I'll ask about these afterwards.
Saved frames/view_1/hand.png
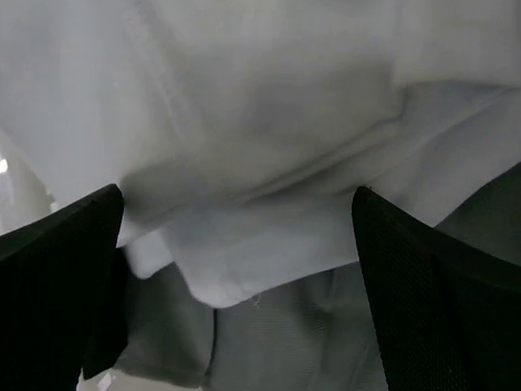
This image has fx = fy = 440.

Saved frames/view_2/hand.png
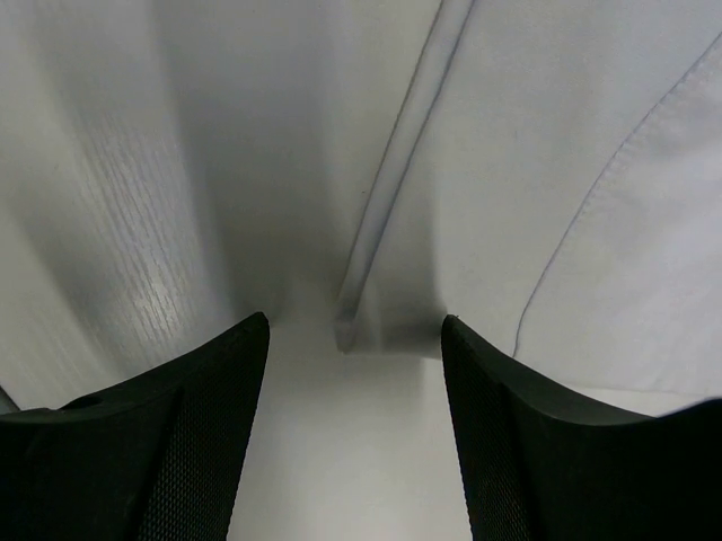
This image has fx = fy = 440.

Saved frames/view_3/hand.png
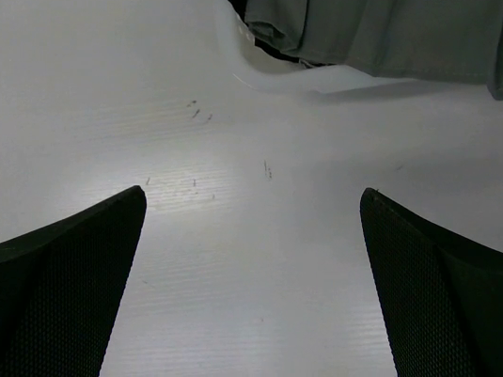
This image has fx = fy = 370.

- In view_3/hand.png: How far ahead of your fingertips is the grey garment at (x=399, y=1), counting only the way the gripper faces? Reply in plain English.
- Along the gripper's pointing direction, the grey garment at (x=399, y=1) lies ahead of the fingertips by 15.3 centimetres.
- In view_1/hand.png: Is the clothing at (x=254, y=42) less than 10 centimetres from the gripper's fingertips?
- yes
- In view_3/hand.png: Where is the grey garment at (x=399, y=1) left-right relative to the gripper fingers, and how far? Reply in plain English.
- The side-to-side move that centers the gripper on the grey garment at (x=399, y=1) is 9.4 centimetres to the right.
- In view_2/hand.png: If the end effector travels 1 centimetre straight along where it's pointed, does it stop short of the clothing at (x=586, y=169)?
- yes
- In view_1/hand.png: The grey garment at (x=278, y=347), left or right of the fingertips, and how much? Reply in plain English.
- Laterally, the grey garment at (x=278, y=347) lies away from the gripper tips by 1.7 centimetres to the right.
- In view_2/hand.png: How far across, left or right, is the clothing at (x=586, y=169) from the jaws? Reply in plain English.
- The left/right gap between the gripper fingers and the clothing at (x=586, y=169) measures 7.5 centimetres to the right.
